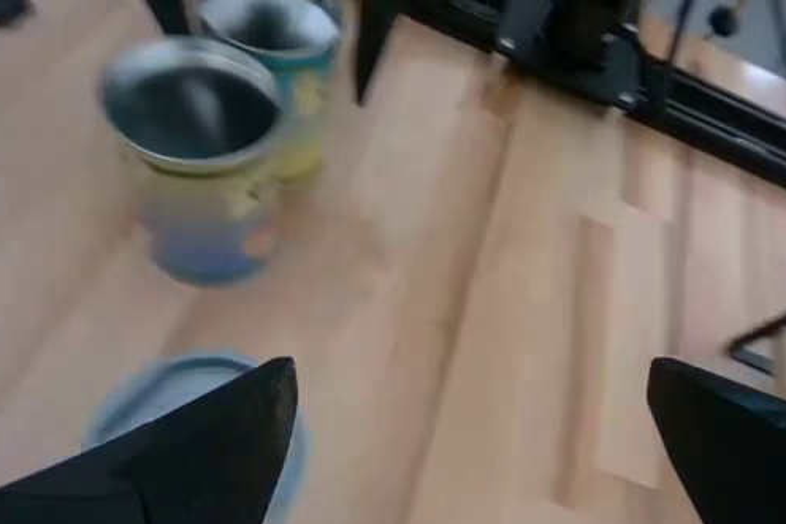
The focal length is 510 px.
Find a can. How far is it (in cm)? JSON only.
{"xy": [190, 95], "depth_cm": 20.7}
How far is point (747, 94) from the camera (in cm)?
51.9
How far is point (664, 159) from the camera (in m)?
0.43
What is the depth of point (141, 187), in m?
0.20
